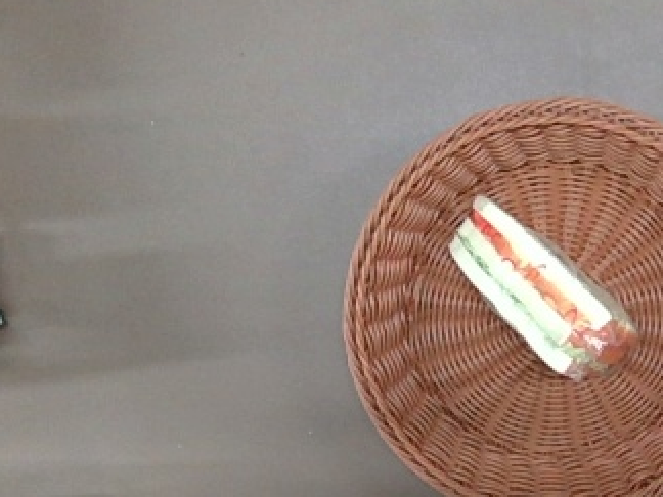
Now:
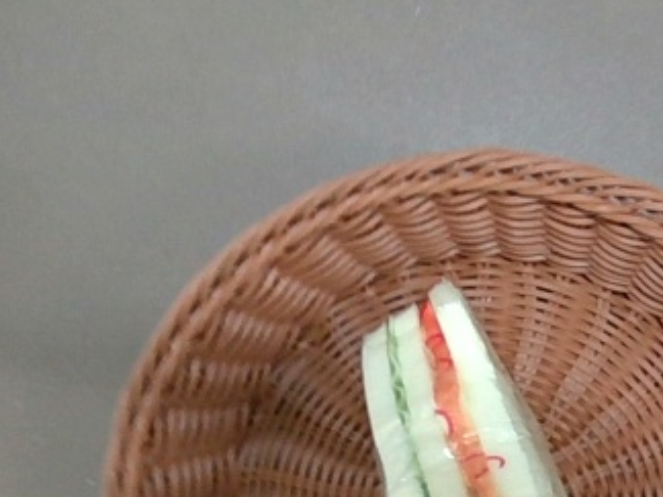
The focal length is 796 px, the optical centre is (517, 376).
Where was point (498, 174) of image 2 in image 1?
[480, 127]
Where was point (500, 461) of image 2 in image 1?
[543, 266]
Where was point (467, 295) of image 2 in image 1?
[493, 198]
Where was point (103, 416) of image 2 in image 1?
[327, 355]
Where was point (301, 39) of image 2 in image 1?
[342, 102]
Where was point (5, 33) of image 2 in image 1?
[189, 173]
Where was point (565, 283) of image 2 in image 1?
[544, 169]
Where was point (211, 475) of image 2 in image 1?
[401, 356]
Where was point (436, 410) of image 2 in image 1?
[503, 259]
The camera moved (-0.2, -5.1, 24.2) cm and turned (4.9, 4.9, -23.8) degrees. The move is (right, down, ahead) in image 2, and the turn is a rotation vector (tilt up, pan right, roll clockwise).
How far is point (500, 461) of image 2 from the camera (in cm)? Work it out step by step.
Same point in image 1: (543, 266)
Lens distortion: small
With the camera's turn undone = (543, 266) rotated by (-4.9, -4.9, 23.8) degrees = (505, 339)
Shift in y = 339 − 461 = -122 px
Pixels from centre = 339 − 376 = -37 px
Depth = (focal length × move down − pixels from centre × move ahead) ÷ shift = (796 × (-5.1) − (-37) × 24.2) ÷ (-122) = (-4059.6 − (-895.4)) ÷ (-122) = -3164.2 ÷ (-122) = 25.9 cm
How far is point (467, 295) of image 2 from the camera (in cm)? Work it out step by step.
Same point in image 1: (493, 198)
Lens distortion: small
With the camera's turn undone = (493, 198) rotated by (-4.9, -4.9, 23.8) degrees = (487, 258)
Shift in y = 258 − 295 = -37 px
Pixels from centre = 258 − 376 = -118 px
Depth = (focal length × move down − pixels from centre × move ahead) ÷ shift = (796 × (-5.1) − (-118) × 24.2) ÷ (-37) = (-4059.6 − (-2855.6)) ÷ (-37) = -1204 ÷ (-37) = 32.5 cm
